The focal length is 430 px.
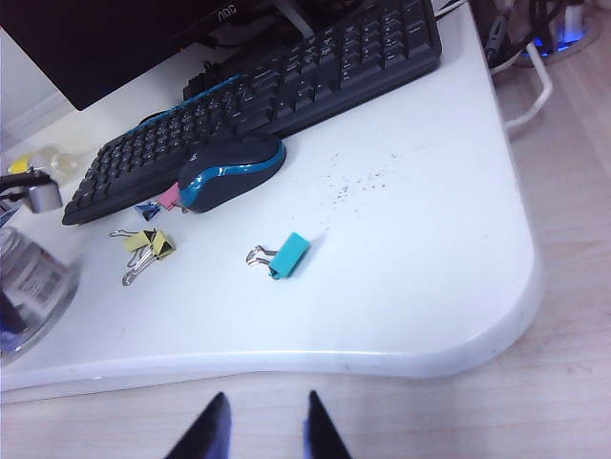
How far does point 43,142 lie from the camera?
0.761 metres

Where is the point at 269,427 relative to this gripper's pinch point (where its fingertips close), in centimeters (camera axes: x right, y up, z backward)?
(-1.5, -7.7, -15.4)

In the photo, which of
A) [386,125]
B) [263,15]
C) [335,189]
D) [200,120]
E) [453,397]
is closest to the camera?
[453,397]

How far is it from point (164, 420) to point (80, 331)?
0.099m

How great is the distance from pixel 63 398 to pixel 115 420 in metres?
0.078

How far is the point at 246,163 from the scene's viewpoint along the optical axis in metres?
0.340

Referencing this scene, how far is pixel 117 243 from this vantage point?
0.413 m

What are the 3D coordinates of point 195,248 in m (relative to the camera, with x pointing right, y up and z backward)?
(-0.088, -0.015, -0.329)

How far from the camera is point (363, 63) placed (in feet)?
1.166

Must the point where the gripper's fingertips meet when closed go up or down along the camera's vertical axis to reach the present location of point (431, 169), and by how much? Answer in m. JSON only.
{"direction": "up", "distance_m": 0.071}

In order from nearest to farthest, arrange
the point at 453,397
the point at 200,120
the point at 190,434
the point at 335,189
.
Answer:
the point at 190,434, the point at 453,397, the point at 335,189, the point at 200,120

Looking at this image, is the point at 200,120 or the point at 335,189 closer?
the point at 335,189

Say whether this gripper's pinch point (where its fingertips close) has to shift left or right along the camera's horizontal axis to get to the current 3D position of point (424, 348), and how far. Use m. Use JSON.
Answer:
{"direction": "right", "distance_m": 0.055}

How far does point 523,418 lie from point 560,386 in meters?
0.022

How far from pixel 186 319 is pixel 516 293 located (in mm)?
189

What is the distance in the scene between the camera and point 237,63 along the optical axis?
0.541m

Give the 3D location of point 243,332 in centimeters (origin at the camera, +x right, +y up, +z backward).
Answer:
(-3.7, -5.7, -23.7)

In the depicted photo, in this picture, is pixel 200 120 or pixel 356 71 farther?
pixel 200 120

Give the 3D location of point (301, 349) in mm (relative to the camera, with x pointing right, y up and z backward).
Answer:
(-5, -58, -208)

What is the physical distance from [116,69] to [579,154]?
49.9 centimetres

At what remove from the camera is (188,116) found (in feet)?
1.578

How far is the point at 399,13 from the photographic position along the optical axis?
0.380 m

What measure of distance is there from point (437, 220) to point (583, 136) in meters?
0.150

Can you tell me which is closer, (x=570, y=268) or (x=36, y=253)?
(x=570, y=268)

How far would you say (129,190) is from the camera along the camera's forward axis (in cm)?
45.1

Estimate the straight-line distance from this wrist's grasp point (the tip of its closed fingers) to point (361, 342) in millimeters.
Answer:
103

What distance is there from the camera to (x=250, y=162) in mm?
340
